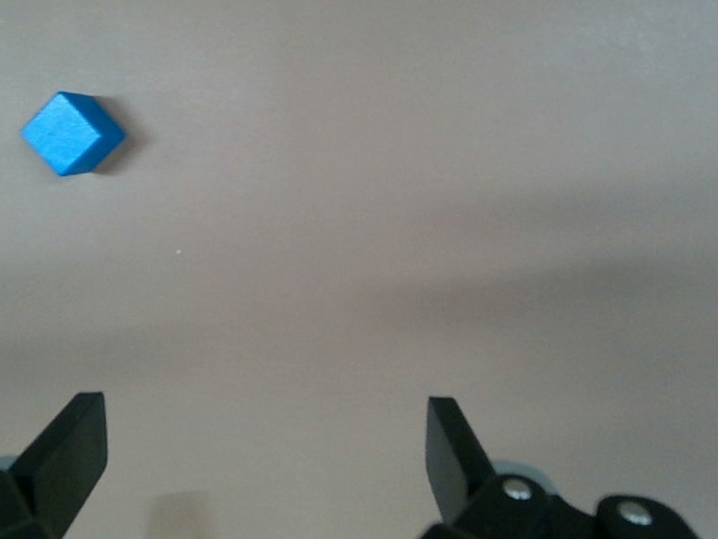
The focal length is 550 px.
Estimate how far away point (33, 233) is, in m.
0.488
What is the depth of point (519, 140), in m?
0.453
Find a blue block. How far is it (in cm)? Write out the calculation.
Pixel: (71, 131)
Edge pixels: (45, 105), (101, 161)
Apparent size = √((101 - 45)² + (161 - 105)²) = 79 px
Actual size ≈ 6.1 cm
Depth = focal length · actual size / apparent size = 550 · 6.1 / 79 = 42.5 cm
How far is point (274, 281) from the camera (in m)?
0.482
